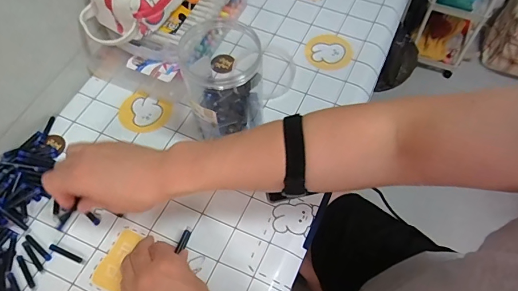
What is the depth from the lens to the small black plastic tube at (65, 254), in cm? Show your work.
Opposite edges: (49, 246), (82, 261)
True size parallel to the image plane: about 4.6 cm
Apparent size = sqrt((82 - 49)^2 + (261 - 246)^2) = 36 px
Focal length: about 390 px
Depth = focal length * true size / apparent size = 390 * 4.6 / 36 = 49.8 cm
